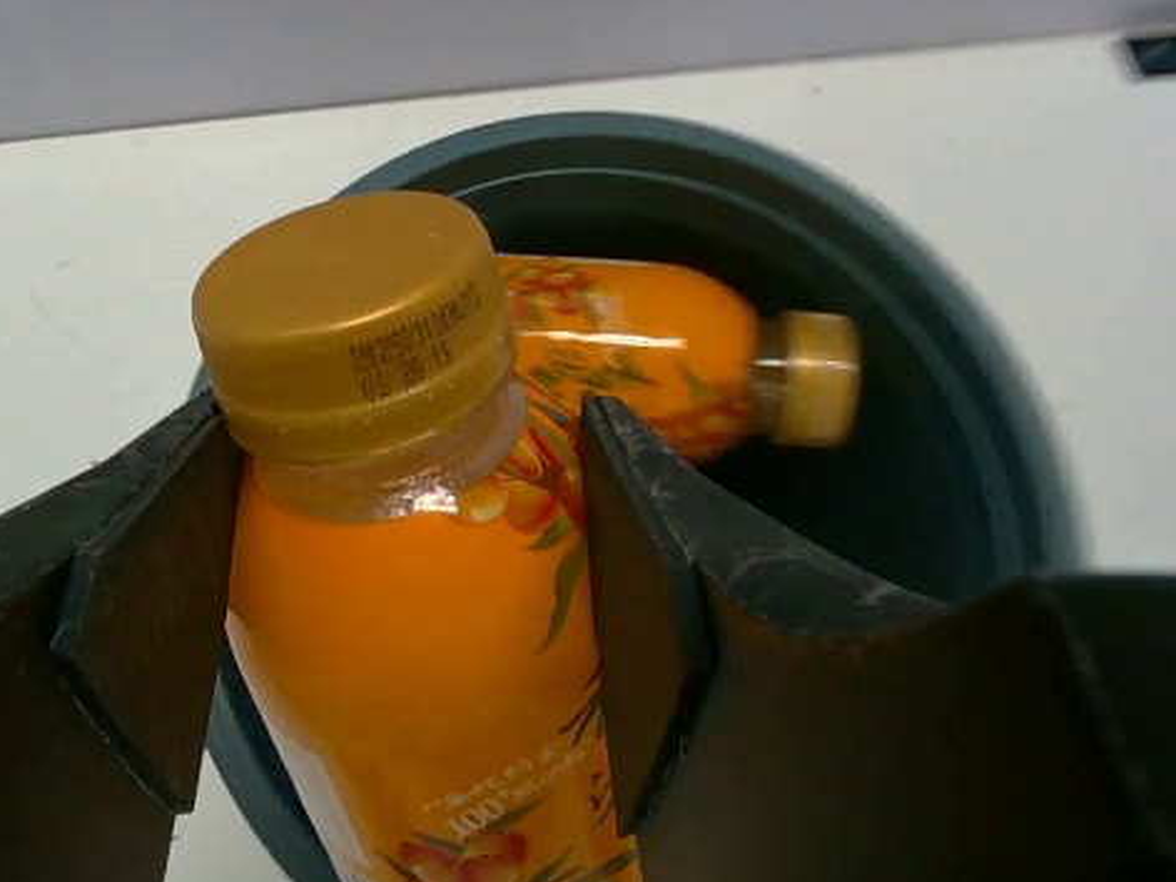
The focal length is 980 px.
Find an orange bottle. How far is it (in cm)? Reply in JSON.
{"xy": [409, 606], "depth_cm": 12.0}
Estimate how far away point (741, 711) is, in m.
0.07
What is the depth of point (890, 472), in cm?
29.2
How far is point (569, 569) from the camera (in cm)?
12.7
